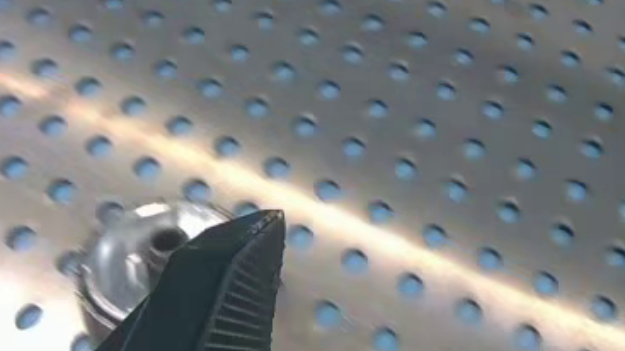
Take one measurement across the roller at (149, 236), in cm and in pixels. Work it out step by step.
Real size ≈ 4.3 cm
Edge pixels: (81, 303), (187, 201)
Size in pixels = sqrt((187 - 81)^2 + (303 - 201)^2) = 147 px
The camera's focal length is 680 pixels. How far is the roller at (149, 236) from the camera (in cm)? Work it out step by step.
Distance from the camera = focal length * real size / size in pixels = 680 * 4.3 / 147 = 19.9 cm
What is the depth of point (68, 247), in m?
0.208
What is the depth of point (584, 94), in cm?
26.5
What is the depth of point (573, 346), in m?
0.204
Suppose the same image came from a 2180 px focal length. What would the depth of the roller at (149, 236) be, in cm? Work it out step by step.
Distance from the camera = focal length * real size / size in pixels = 2180 * 4.3 / 147 = 63.8 cm
